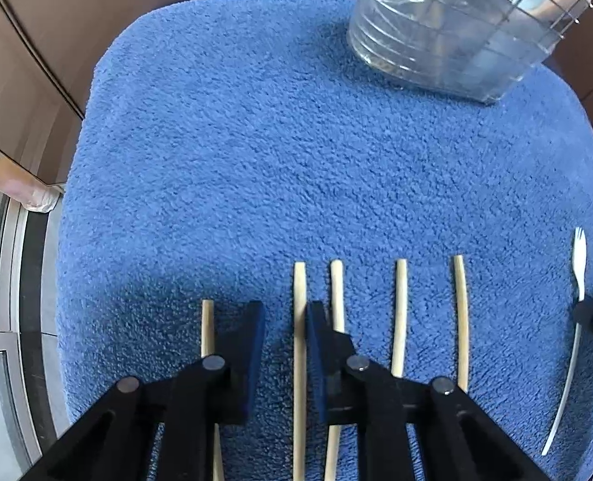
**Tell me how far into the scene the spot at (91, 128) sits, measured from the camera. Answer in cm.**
13.7

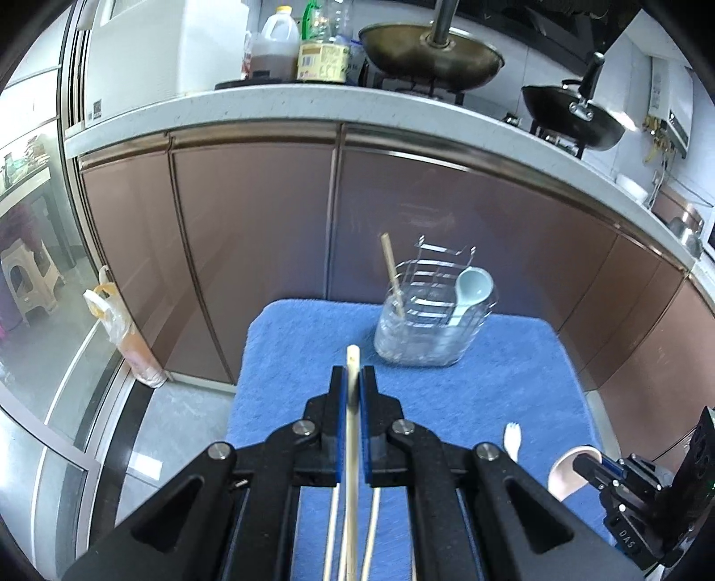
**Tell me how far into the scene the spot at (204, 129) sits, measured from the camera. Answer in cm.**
28.2

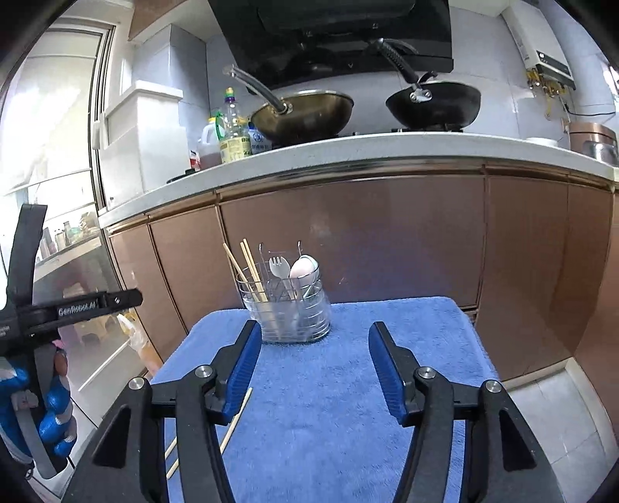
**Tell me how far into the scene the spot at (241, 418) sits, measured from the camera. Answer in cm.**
26.9

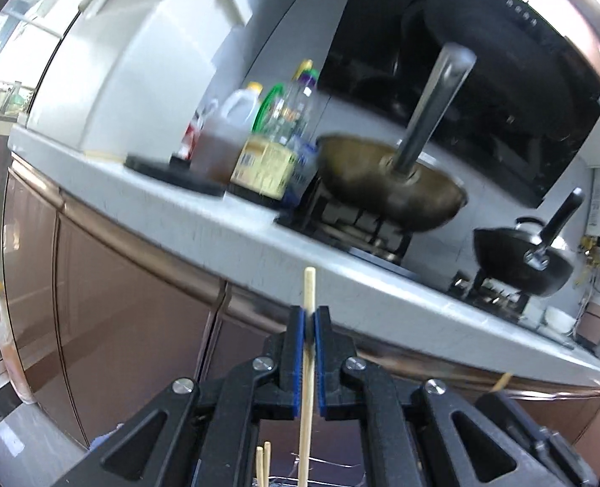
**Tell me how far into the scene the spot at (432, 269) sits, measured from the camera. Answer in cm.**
76.9

